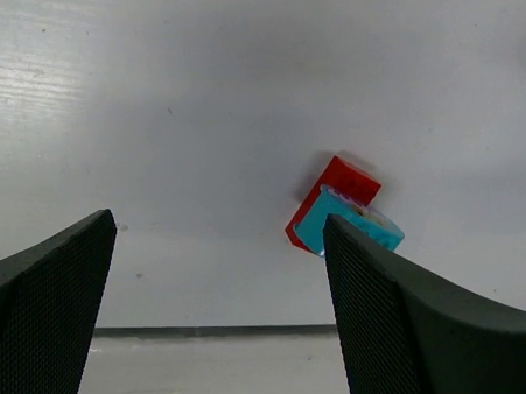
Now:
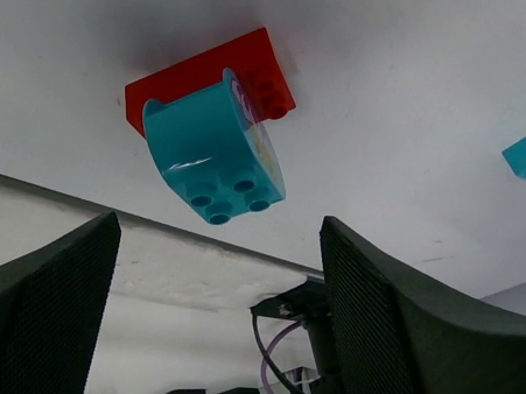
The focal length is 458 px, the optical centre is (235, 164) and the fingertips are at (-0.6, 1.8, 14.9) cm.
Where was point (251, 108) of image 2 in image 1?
[352, 199]
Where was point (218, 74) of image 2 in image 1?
[318, 190]
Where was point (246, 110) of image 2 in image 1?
[346, 200]
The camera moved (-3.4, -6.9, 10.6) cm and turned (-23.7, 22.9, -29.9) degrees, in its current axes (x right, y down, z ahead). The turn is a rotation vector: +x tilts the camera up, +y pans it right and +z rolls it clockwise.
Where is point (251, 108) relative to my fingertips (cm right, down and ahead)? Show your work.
Match in image 1: (352, 199)
Lens distortion: small
Corrected for the turn = (352, 199) rotated by (23.7, -22.9, 29.9) degrees = (190, 19)
Shift in y = 19 - 108 = -89 px
Pixels from centre = 19 - 164 = -145 px
Depth = (focal length * move down - pixels from centre * move ahead) / shift = (458 * (-6.9) - (-145) * 10.6) / (-89) = (-3160.2 - (-1537)) / (-89) = -1623.2 / (-89) = 18.2 cm
Right of the camera = (x - centre x) * depth / focal length = (251 - 235) * 18.2 / 458 = 0.6 cm
Down from the camera = (y - centre y) * depth / focal length = (108 - 164) * 18.2 / 458 = -2.2 cm
Offset = (right, down, depth) - fingertips = (0.6, -2.2, 18.2) - (-0.6, 1.8, 14.9) = (1.2, -4.0, 3.3) cm
Would closing now pinch that exact spot? no
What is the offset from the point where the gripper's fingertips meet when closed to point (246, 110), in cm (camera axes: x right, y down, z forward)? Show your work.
Match in image 1: (346, 200)
Lens distortion: small
Corrected for the turn = (346, 200) rotated by (23.7, -22.9, 29.9) degrees = (184, 16)
Shift in y = 16 - 110 = -94 px
Pixels from centre = 16 - 164 = -148 px
Depth = (focal length * move down - pixels from centre * move ahead) / shift = (458 * (-6.9) - (-148) * 10.6) / (-94) = (-3160.2 - (-1568.8)) / (-94) = -1591.4 / (-94) = 16.9 cm
Right of the camera = (x - centre x) * depth / focal length = (246 - 235) * 16.9 / 458 = 0.4 cm
Down from the camera = (y - centre y) * depth / focal length = (110 - 164) * 16.9 / 458 = -2.0 cm
Offset = (right, down, depth) - fingertips = (0.4, -2.0, 16.9) - (-0.6, 1.8, 14.9) = (1.0, -3.8, 2.0) cm
Would closing now pinch that exact spot? no
